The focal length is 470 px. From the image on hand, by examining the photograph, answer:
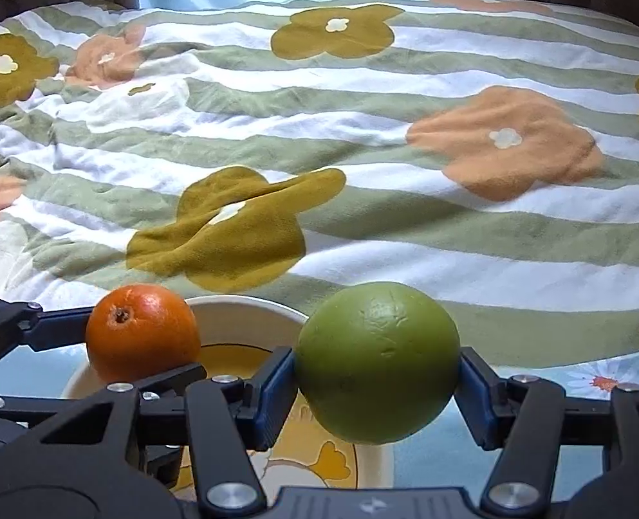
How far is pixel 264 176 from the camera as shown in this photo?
0.69 meters

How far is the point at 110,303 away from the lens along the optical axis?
0.21 m

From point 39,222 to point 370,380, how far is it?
0.78 m

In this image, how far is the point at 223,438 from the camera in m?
0.08

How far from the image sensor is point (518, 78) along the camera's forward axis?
74.5 cm

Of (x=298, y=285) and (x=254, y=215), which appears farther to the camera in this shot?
(x=254, y=215)

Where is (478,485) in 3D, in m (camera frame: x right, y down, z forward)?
(0.081, 0.121, 0.224)

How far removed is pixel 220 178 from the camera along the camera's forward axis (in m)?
0.70

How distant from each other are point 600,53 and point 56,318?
100.2cm

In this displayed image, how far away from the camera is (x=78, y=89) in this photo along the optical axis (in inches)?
38.37

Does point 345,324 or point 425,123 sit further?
point 425,123

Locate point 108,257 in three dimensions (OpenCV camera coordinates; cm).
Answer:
(-29.6, -0.1, 62.5)

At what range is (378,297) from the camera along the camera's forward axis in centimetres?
12.6

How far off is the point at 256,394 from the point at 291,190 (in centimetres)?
52.4

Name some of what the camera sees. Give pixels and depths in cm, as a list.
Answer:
- striped flower quilt (365,137): 70.0 cm
- green round fruit (376,363): 11.7 cm

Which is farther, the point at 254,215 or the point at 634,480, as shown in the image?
the point at 254,215

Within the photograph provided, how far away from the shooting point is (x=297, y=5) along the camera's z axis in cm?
103.9

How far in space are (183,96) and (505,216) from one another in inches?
24.57
